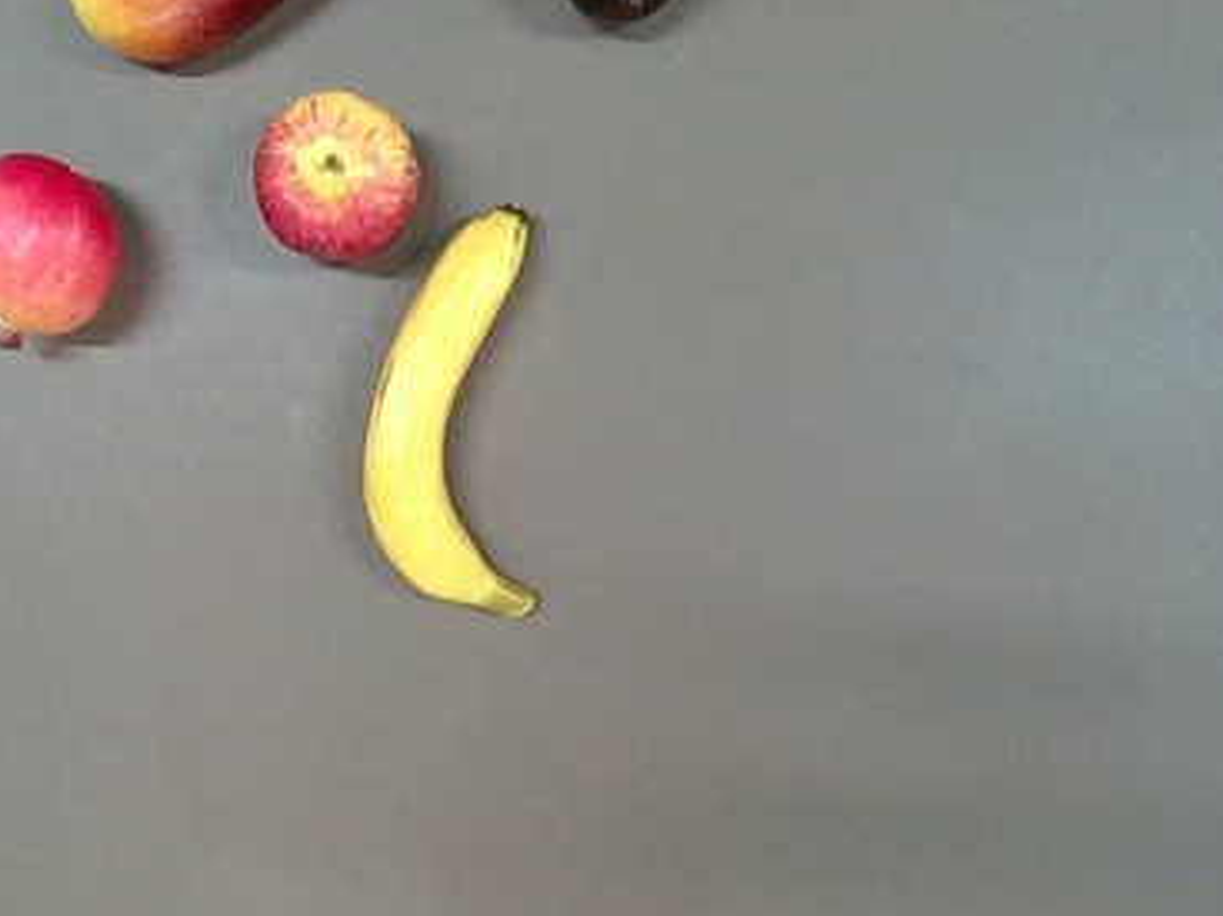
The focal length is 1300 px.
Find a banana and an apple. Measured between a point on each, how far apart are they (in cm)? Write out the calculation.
Banana: at (421, 531), depth ~ 61.2 cm
Apple: at (338, 178), depth ~ 55.8 cm
Gap across the image ~ 15.3 cm
Depth gap = 61.2 - 55.8 = 5.4 cm
Total distance = sqrt(gap across the image**2 + depth gap**2) = sqrt(15.3**2 + 5.4**2) = 16.2 cm
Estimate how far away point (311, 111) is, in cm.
55.4
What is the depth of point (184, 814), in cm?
68.0
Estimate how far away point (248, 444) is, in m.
0.65
